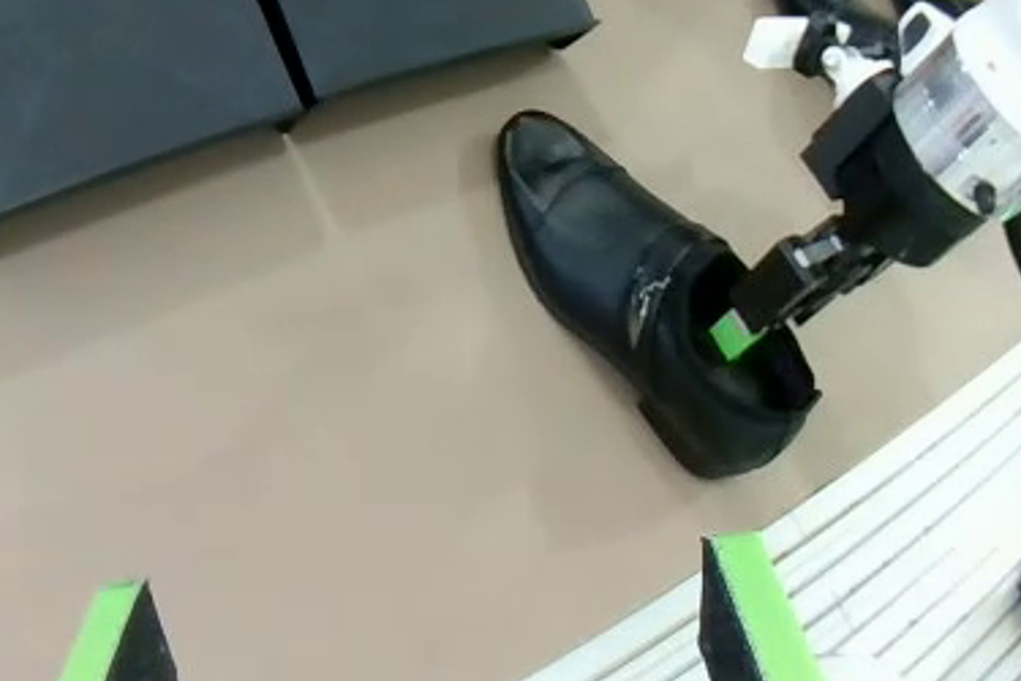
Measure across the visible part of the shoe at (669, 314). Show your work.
Real span: about 26.7 cm
Endpoints: (507, 126), (783, 446)
Span in the image = sqrt((783 - 507)^2 + (446 - 126)^2) = 423 px
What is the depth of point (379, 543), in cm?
54.0
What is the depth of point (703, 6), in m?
0.771
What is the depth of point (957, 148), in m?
0.408
